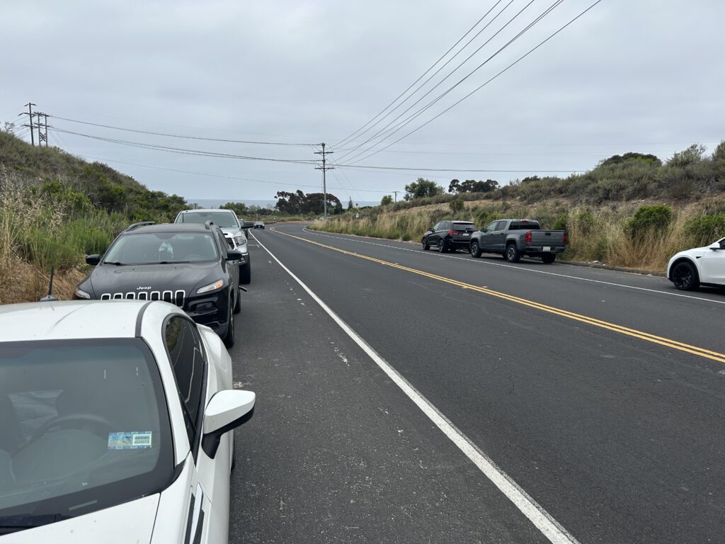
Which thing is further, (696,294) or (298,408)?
(696,294)

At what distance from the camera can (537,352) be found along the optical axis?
7.30 meters

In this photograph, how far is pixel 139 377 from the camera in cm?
251

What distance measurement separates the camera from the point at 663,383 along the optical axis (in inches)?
234

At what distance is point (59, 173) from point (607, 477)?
36.5 m

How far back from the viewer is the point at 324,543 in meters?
3.13

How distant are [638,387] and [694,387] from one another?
56 centimetres

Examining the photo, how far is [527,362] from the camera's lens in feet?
22.4

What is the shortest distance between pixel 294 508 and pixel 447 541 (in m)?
0.97

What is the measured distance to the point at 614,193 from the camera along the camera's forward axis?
32.7 m

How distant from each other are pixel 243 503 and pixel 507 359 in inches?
169

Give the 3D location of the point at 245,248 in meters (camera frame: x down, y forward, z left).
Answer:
(-0.62, 14.99, 3.15)

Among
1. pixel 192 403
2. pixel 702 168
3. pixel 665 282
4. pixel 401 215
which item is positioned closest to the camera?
pixel 192 403

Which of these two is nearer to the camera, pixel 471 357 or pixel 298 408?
pixel 298 408

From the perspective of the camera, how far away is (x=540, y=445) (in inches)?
174

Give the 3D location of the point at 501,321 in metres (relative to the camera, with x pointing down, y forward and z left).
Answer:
(0.83, 9.41, -2.35)

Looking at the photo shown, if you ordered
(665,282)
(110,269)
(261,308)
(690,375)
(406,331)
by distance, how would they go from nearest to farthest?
(690,375)
(110,269)
(406,331)
(261,308)
(665,282)

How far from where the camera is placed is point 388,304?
11.2 metres

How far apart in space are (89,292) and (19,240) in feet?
14.4

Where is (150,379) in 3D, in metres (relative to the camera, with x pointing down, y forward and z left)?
(0.48, 2.49, 0.95)

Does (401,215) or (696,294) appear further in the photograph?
(401,215)

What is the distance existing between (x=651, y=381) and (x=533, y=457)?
2.58 metres

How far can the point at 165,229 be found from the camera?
28.6 feet
